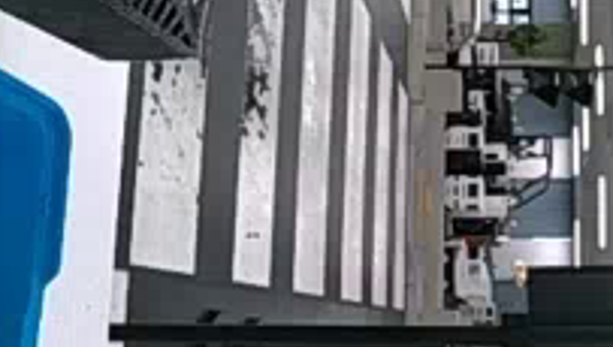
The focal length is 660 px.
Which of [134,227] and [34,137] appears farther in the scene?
[134,227]

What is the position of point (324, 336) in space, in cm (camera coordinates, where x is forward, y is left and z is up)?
(163.1, -4.7, -40.8)

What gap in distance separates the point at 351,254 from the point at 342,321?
1.577ft

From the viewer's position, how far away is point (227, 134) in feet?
9.047

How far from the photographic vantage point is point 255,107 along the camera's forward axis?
118.56 inches

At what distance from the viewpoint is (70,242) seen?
607mm

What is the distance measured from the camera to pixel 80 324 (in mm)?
611

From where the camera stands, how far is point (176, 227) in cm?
232.7

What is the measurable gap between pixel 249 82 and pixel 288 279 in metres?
0.987

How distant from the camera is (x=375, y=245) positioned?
5.113 meters

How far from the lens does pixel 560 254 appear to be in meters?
6.967

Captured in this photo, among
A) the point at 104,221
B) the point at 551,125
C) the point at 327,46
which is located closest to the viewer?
the point at 104,221

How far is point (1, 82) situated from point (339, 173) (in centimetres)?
382.5

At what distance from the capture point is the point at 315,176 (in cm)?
376.7

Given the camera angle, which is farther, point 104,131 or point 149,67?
point 149,67

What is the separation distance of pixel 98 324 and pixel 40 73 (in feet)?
0.735

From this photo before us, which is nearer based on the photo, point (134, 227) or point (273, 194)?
point (134, 227)

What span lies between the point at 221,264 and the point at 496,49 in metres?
5.639

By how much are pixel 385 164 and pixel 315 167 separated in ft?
5.997

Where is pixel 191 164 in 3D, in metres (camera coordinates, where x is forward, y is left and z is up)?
(2.459, 0.391, 0.026)

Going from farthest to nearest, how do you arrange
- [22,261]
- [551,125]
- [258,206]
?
[551,125], [258,206], [22,261]

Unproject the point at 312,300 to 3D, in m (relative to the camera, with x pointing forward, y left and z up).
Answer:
(3.647, -0.040, -0.704)

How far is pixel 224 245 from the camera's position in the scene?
8.729 ft
